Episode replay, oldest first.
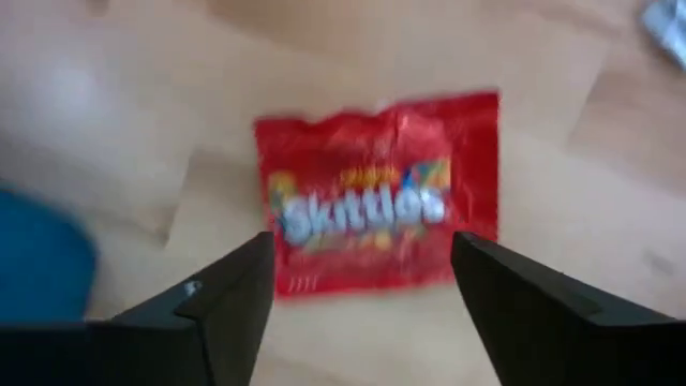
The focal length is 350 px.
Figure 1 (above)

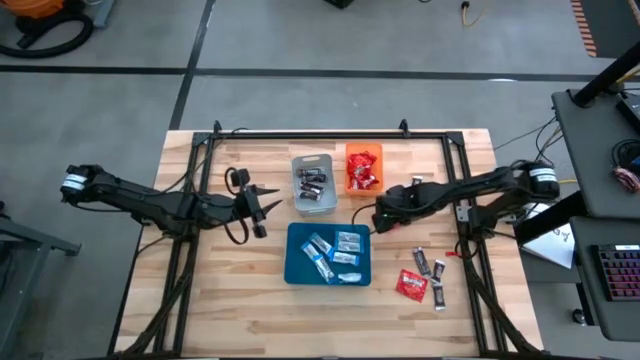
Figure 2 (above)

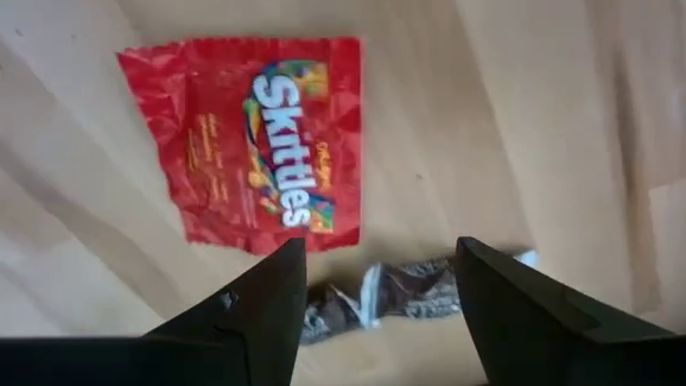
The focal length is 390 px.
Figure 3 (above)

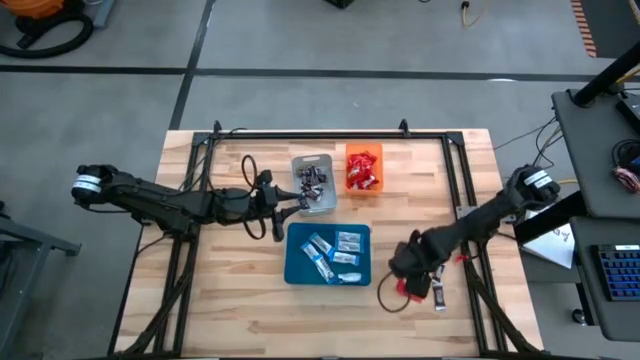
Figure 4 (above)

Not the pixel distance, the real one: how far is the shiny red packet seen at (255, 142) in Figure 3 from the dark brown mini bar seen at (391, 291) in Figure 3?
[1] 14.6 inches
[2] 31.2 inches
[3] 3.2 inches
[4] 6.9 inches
[3]
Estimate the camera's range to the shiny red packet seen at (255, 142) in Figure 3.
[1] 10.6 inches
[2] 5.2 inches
[2]
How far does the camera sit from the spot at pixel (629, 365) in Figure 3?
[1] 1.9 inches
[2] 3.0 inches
[1]
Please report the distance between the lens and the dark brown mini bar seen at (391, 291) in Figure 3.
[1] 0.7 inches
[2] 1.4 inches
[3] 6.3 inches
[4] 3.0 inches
[3]
